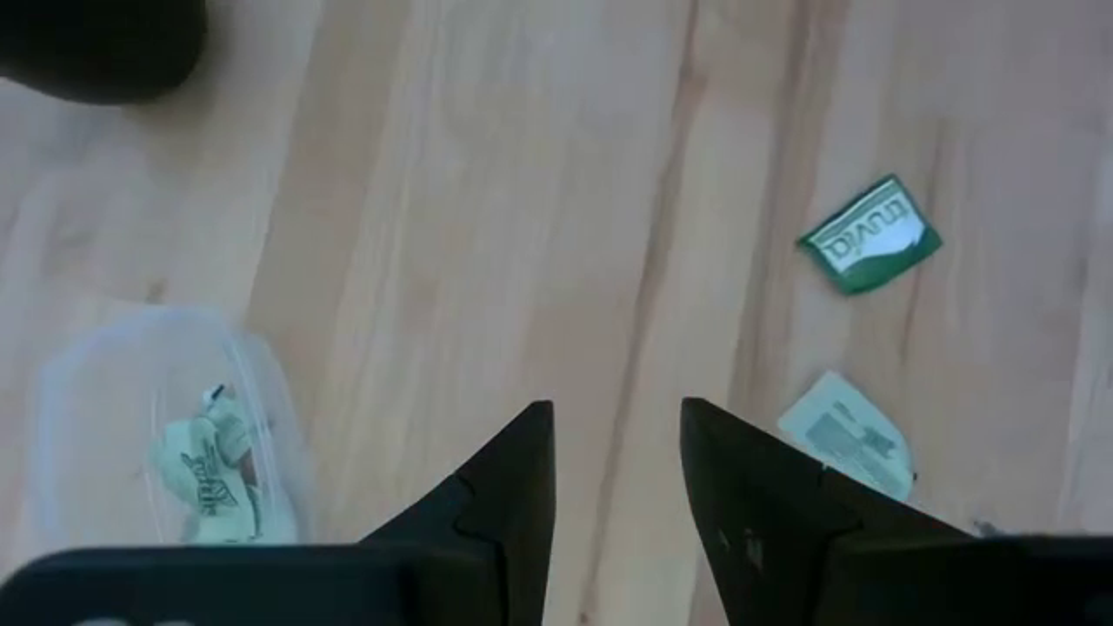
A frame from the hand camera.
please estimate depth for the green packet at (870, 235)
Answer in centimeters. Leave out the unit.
24.7

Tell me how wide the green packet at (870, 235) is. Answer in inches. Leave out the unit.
2.0

